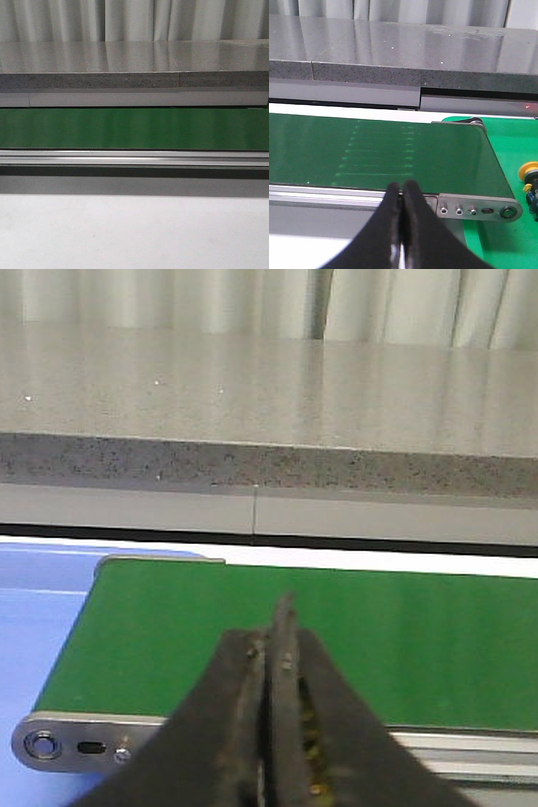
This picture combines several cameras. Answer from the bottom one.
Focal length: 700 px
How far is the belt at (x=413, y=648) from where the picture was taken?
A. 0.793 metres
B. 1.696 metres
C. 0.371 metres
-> C. 0.371 metres
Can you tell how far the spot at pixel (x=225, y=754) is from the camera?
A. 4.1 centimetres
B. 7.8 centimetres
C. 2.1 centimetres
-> B. 7.8 centimetres
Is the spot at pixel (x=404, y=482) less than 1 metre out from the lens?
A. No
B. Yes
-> B. Yes
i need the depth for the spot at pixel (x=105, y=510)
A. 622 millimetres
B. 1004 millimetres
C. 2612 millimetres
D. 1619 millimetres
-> A. 622 millimetres
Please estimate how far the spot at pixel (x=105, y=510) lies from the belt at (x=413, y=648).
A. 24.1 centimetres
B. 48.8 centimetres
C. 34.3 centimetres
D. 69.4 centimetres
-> C. 34.3 centimetres
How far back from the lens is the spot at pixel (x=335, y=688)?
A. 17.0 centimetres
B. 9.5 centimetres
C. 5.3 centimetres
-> B. 9.5 centimetres
